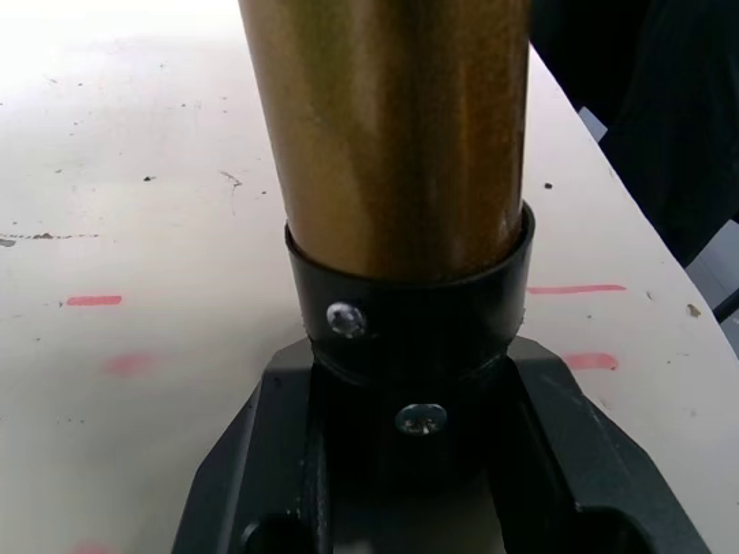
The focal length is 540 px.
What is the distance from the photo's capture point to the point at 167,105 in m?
0.17

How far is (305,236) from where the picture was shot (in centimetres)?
6.2

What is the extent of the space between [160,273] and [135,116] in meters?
0.07

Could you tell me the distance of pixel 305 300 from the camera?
0.223 feet

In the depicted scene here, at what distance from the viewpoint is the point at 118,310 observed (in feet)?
0.36

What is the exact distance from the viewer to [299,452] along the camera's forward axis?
2.42 inches

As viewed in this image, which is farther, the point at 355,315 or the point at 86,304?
the point at 86,304

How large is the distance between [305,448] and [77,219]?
98 mm

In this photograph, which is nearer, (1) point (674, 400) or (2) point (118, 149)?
(1) point (674, 400)

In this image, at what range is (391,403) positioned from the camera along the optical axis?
0.07 meters

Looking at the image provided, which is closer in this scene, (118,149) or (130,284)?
(130,284)

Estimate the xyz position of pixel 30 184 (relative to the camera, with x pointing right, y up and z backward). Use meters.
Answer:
(-0.088, 0.024, -0.136)

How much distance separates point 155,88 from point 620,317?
15.4 cm

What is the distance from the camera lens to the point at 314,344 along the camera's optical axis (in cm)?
7.2

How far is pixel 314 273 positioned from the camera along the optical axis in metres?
0.06

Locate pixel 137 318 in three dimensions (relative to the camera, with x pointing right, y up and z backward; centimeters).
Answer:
(-4.8, -0.9, -10.8)

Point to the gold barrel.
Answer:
(388, 104)

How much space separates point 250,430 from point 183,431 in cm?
3.0
